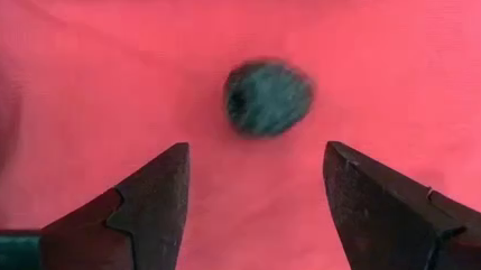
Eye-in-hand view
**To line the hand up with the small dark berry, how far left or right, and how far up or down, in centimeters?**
Right by 0.6 cm; up by 2.0 cm.

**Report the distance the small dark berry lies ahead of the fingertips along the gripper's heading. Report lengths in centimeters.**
0.6 cm.

